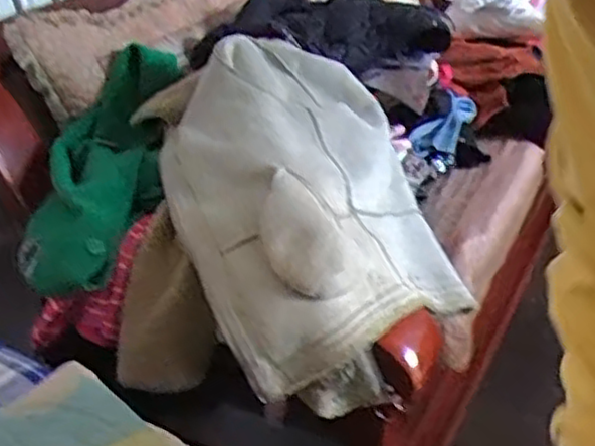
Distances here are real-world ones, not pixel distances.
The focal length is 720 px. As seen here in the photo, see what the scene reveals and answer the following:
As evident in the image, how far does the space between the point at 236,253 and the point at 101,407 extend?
27.1 centimetres

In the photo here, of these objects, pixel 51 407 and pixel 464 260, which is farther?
pixel 464 260

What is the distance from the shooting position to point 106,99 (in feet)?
3.958

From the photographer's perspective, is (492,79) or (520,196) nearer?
(520,196)

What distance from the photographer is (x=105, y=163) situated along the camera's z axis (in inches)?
45.09

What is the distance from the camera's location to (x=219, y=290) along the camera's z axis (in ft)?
2.992

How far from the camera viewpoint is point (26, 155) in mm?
1192

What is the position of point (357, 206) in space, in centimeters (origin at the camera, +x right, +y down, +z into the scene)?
(8.5, -2.3, 101.7)

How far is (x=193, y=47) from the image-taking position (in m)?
1.377

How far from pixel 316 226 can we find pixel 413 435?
0.493 m

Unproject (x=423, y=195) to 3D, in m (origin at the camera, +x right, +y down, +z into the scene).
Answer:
(0.242, -0.053, 1.379)

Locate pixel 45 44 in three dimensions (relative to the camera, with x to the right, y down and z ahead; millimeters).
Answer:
(-412, -292, 1177)

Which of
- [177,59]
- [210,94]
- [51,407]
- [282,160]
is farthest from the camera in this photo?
[177,59]

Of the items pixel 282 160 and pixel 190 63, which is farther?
pixel 190 63

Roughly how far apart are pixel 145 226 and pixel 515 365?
2.916 feet

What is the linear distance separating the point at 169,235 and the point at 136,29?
19.60 inches

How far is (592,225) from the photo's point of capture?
34.3 centimetres

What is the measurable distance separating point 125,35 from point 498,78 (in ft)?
2.686

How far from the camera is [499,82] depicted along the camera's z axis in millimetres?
1600

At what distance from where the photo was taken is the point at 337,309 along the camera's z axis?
85.4cm

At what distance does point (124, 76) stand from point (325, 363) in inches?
26.15

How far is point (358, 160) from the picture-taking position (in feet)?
3.404

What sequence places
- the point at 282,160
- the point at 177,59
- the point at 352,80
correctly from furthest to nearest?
the point at 177,59 → the point at 352,80 → the point at 282,160
